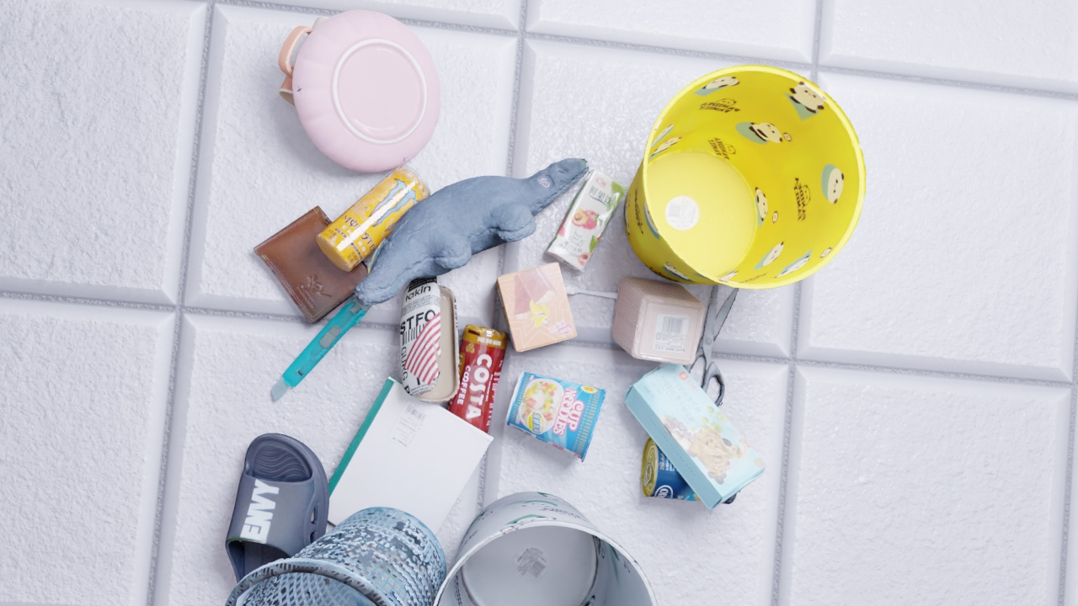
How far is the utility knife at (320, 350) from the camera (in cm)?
98.3
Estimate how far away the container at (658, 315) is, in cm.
95.7
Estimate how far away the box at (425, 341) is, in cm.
95.4
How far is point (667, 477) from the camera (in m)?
0.945
